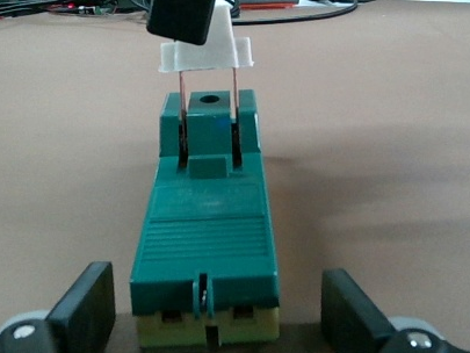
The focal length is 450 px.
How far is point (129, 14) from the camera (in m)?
0.60
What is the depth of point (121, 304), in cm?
15.7
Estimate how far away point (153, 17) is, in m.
0.17
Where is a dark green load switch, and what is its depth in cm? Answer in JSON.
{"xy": [208, 244], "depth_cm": 14.0}
